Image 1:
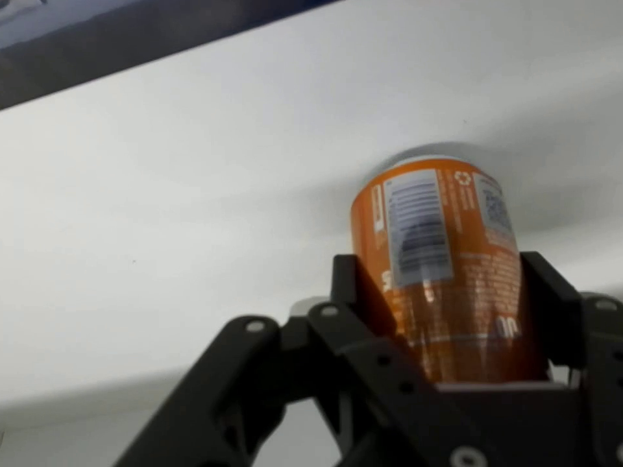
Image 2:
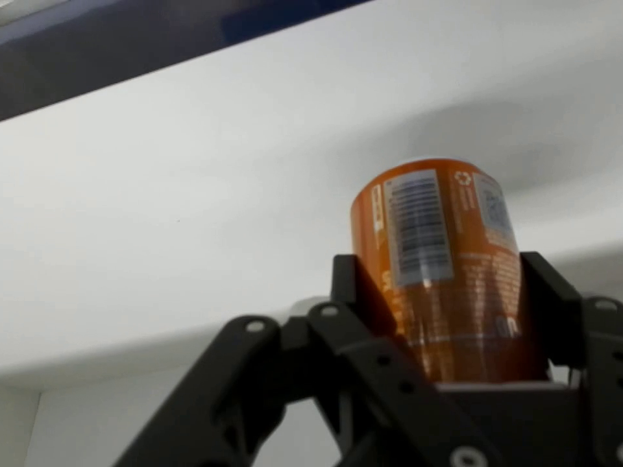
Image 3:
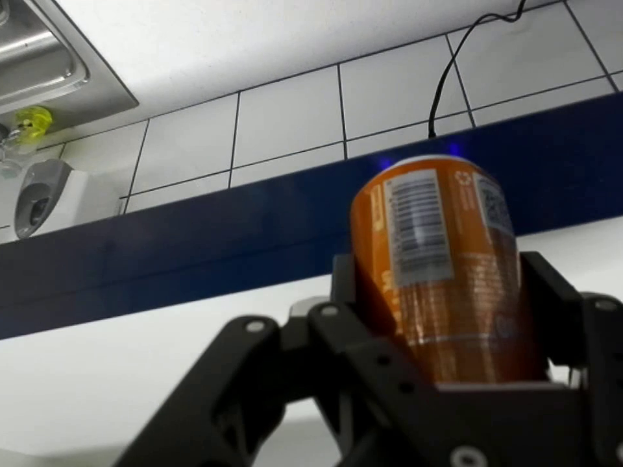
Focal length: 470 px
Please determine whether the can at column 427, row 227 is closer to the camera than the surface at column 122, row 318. Yes.
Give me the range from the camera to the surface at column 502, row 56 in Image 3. I'd say 29.8 in.
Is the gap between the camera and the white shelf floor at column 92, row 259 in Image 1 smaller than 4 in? No.
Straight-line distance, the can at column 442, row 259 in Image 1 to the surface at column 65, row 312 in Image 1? I'd say 7.6 in.
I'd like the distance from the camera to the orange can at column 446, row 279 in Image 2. The orange can at column 446, row 279 in Image 2 sits about 5.1 in away.
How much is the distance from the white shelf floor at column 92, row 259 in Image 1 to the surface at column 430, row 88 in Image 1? Somewhere around 5.9 in.
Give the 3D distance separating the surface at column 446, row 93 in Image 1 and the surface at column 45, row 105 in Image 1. 4.5 in
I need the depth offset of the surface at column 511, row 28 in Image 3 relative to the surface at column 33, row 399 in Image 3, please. The gap is 16.4 in.
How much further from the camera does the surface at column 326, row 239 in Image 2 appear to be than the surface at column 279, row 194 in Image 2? The gap is 1.5 in.
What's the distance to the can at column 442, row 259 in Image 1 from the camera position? Somewhere near 5.3 in.
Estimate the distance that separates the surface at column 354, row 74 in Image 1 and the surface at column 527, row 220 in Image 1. About 4.1 in.
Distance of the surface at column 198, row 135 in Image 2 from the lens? It's 8.1 in away.
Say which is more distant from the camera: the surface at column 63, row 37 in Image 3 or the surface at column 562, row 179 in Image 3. Looks like the surface at column 63, row 37 in Image 3.
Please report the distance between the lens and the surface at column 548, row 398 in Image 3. Depth: 3.5 in.
